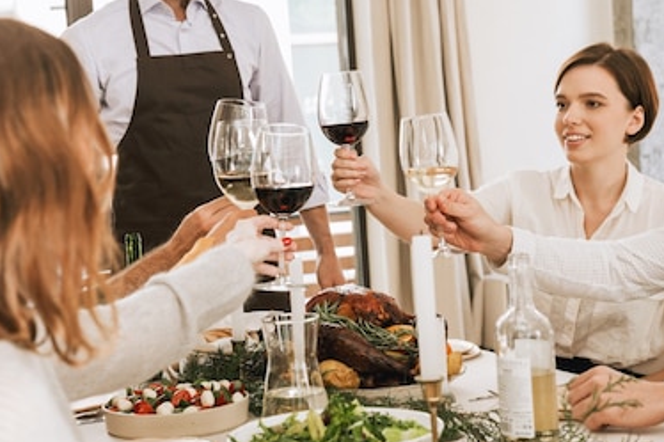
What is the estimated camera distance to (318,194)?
3.26 m

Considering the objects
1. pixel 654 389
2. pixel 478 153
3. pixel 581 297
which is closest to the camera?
pixel 654 389

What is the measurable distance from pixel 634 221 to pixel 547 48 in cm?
190

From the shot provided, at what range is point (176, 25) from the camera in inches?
133

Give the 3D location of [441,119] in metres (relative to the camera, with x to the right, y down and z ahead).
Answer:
(0.19, -0.18, 2.17)

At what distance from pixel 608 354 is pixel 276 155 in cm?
125

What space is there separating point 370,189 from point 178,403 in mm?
1255

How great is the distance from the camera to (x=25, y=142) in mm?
965

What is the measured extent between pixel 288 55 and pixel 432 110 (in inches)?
23.0

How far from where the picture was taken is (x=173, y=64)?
10.9 ft

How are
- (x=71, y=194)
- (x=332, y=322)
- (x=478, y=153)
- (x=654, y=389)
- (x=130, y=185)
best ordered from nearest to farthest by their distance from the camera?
(x=71, y=194), (x=654, y=389), (x=332, y=322), (x=130, y=185), (x=478, y=153)

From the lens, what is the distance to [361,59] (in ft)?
14.6

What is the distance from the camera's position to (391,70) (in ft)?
14.1

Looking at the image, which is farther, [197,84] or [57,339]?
[197,84]

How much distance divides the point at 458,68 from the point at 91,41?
151 cm

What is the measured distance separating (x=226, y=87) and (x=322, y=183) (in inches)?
15.5

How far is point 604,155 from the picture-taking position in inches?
112

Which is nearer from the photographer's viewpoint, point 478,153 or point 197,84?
point 197,84

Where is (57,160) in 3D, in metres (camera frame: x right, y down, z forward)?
(-0.23, -0.05, 0.99)

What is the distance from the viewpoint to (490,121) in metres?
4.55

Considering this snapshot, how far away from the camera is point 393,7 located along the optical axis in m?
4.25

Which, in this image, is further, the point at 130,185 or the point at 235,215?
the point at 130,185

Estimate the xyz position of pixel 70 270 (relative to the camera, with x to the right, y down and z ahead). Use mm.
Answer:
(-222, 42, 1016)
